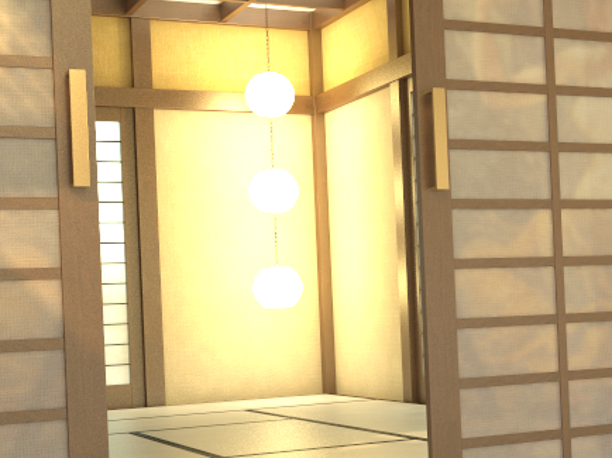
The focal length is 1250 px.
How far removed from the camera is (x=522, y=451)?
377 cm

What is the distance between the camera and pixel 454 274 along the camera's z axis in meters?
3.73

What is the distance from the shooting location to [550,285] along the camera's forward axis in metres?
3.85

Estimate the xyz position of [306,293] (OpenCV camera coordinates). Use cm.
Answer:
(1, 52, 999)

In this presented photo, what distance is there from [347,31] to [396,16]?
3.17ft

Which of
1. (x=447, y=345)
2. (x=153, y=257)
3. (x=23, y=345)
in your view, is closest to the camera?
(x=23, y=345)

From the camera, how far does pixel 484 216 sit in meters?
3.78

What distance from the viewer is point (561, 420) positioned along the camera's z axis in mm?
3818

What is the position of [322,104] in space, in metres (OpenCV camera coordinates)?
(0.14, -0.97, 9.93)

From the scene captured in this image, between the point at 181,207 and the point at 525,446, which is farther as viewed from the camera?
the point at 181,207

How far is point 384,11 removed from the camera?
8.98 meters

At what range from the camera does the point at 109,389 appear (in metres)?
9.37

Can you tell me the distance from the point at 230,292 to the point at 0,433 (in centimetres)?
653

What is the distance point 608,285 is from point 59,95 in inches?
69.6

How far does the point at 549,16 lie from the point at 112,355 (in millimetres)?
6145

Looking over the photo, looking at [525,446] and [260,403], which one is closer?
[525,446]

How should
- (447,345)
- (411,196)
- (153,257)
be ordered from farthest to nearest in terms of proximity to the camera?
(153,257)
(411,196)
(447,345)

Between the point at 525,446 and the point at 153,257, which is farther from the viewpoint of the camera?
the point at 153,257

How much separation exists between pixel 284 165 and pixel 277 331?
1311 millimetres

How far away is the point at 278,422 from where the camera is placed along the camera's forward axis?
7472mm

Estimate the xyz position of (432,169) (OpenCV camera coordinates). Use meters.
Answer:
(0.37, -0.18, 3.72)

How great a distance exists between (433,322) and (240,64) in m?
6.51

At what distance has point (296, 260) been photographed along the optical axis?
9981 mm
